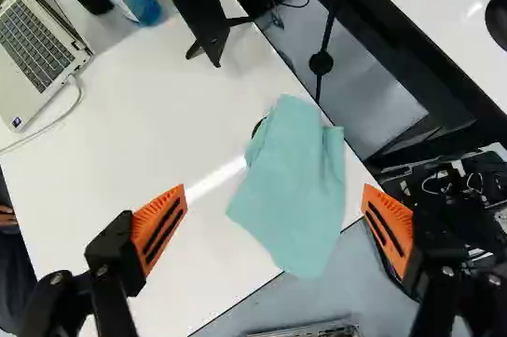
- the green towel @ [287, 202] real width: 16.2 centimetres
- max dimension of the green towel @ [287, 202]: 24.1 centimetres
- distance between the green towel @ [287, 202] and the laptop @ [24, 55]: 64.5 centimetres
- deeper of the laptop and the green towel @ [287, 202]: the laptop
